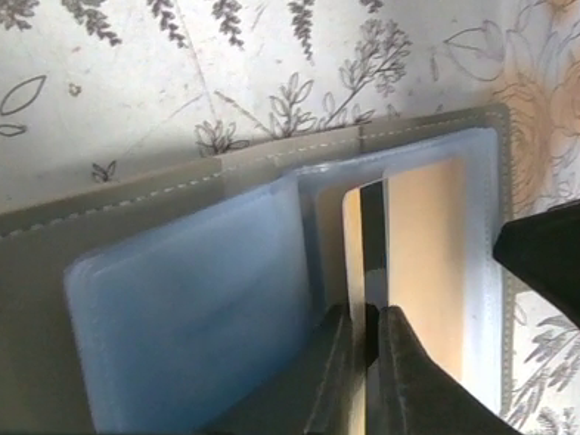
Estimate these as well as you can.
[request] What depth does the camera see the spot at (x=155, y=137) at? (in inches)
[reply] roughly 5 inches
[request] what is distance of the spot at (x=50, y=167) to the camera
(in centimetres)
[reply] roughly 12 centimetres
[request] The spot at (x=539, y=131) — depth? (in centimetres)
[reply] roughly 20 centimetres
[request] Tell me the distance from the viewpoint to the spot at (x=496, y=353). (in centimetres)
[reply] roughly 20 centimetres
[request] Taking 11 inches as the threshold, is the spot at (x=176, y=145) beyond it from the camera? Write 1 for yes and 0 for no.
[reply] 0
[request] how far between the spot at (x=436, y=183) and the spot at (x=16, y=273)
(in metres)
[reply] roughly 0.10 metres
